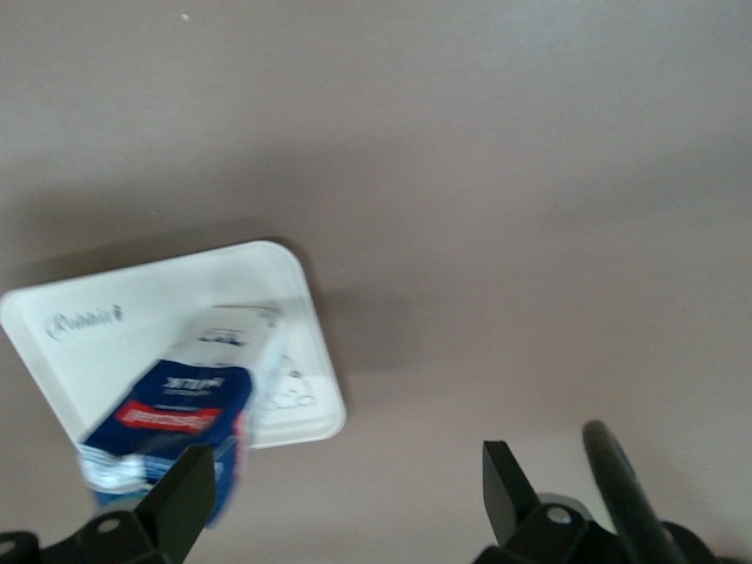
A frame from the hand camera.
> The carton at (165,423) stays put; to reach it, must the beige tray at (176,306) move farther from the camera or closer to it? Return JSON.
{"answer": "closer"}
> The gripper should back off from the carton at (165,423); which way should it move sideways? Return JSON.
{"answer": "right"}
> For moving the carton at (165,423) to the beige tray at (176,306), state the direction in the image: up or down. Return JSON.
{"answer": "up"}
